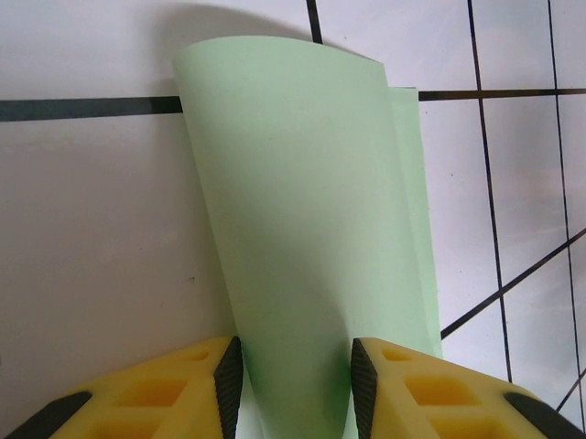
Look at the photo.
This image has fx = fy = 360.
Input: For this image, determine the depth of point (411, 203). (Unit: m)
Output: 0.140 metres
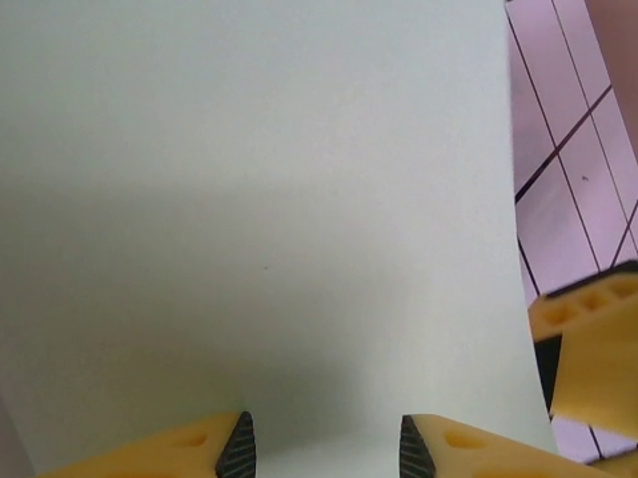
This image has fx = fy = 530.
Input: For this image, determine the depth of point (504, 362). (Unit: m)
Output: 0.137 metres
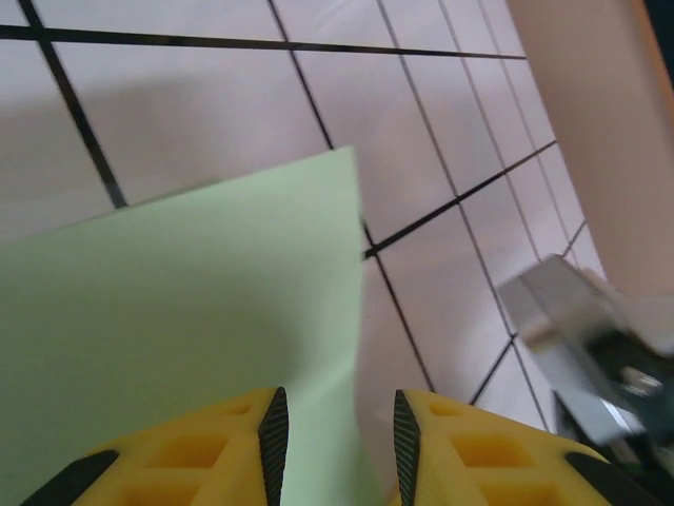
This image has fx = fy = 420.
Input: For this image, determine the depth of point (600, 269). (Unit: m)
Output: 0.491 metres
